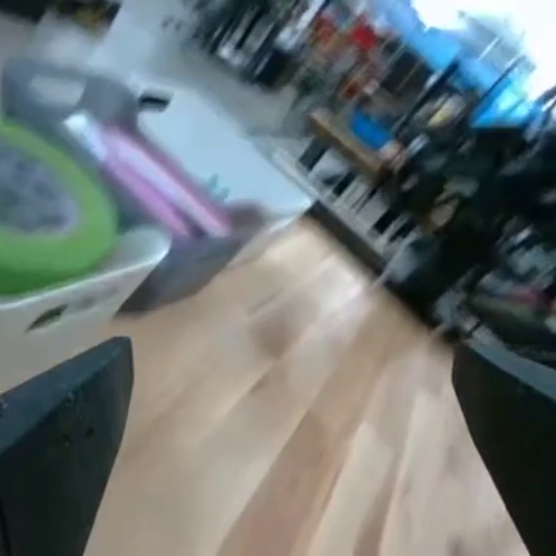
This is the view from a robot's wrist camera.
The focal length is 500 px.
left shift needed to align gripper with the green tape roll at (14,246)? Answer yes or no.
yes
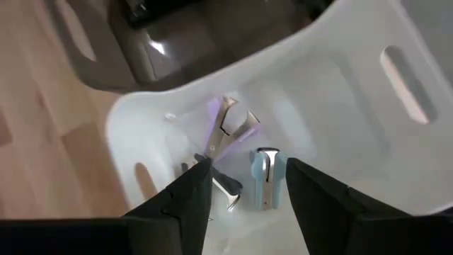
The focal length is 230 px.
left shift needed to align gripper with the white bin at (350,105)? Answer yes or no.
no
